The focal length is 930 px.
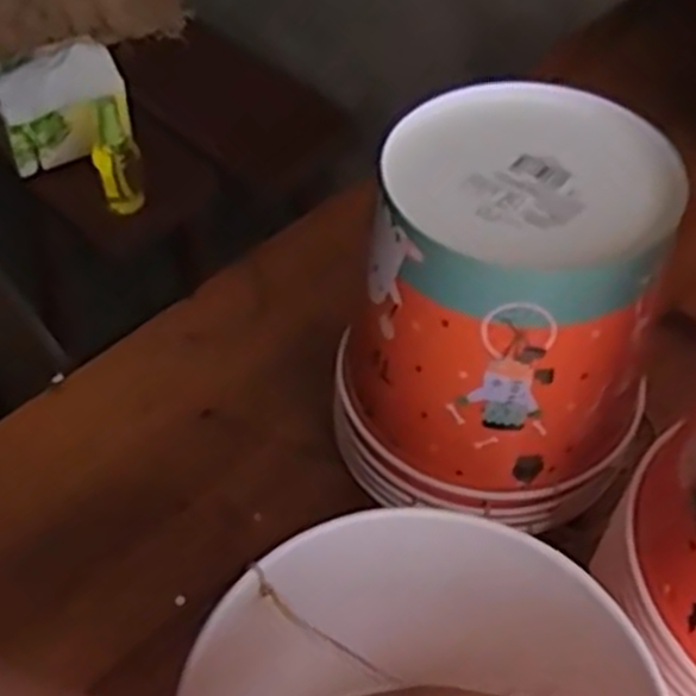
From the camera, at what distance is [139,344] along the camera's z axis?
563 millimetres

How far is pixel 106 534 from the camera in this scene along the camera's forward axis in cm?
48.7

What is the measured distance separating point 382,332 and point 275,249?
0.692ft

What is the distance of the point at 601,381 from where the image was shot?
1.386ft

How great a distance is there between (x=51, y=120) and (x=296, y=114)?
0.25m

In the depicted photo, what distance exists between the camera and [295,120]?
100.1 centimetres

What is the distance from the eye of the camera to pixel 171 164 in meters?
1.01

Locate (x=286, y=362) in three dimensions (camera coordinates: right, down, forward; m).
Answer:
(-0.038, 0.009, 0.568)

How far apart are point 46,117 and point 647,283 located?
705mm

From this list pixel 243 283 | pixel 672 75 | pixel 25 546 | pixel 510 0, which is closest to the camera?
pixel 25 546

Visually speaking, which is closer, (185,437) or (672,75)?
(185,437)

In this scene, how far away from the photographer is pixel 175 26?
3.871ft

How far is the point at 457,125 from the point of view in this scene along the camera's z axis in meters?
0.44

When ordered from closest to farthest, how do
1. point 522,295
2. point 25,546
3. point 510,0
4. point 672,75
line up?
point 522,295, point 25,546, point 672,75, point 510,0

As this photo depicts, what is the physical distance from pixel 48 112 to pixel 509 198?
2.116ft

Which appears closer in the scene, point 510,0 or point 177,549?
point 177,549

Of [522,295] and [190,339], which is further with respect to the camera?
[190,339]

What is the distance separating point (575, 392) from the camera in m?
0.42

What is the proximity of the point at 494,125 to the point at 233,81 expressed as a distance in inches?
26.06

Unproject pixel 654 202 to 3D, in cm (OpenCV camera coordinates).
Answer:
(12.9, -6.0, 40.3)

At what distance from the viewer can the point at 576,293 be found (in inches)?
15.18

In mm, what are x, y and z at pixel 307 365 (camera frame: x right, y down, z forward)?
(-25, 11, 562)

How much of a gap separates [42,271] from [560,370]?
2.510 ft
